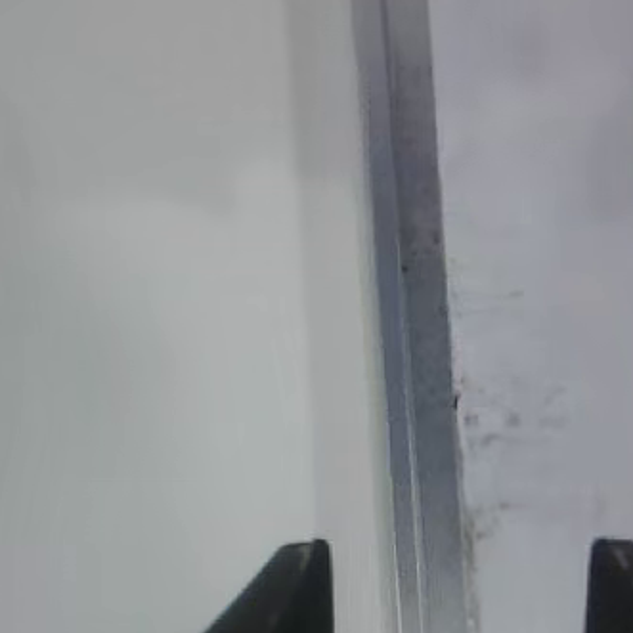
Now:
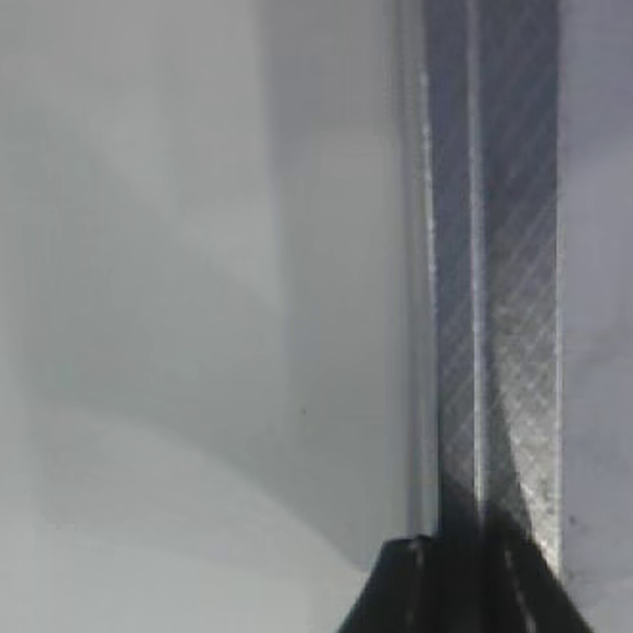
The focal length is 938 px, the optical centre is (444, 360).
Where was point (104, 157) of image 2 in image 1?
[214, 71]
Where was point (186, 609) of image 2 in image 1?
[240, 338]
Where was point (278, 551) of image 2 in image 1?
[296, 302]
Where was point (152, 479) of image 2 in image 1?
[226, 252]
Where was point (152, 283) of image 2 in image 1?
[233, 138]
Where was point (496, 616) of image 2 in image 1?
on the gripper
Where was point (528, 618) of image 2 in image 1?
on the gripper
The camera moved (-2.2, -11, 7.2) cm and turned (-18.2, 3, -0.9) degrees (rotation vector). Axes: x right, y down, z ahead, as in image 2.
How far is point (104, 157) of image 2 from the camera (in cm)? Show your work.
Match in image 1: (214, 71)
Lens distortion: small
With the camera's turn undone = (214, 71) rotated by (18.2, -3, 0.9) degrees = (124, -318)
Parallax in y = -318 − 157 = -475 px
Pixels from centre = -318 − 360 = -678 px
Depth = (focal length × move down − pixels from centre × move ahead) / parallax = (938 × (-11) − (-678) × 7.2) / (-475) = (-10318 − (-4881.6)) / (-475) = -5436.4 / (-475) = 11.4 cm
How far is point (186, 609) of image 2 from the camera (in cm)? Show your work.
Match in image 1: (240, 338)
Lens distortion: small
With the camera's turn undone = (240, 338) rotated by (18.2, -3, 0.9) degrees = (176, 21)
Parallax in y = 21 − 609 = -588 px
Pixels from centre = 21 − 360 = -339 px
Depth = (focal length × move down − pixels from centre × move ahead) / parallax = (938 × (-11) − (-339) × 7.2) / (-588) = (-10318 − (-2440.8)) / (-588) = -7877.2 / (-588) = 13.4 cm
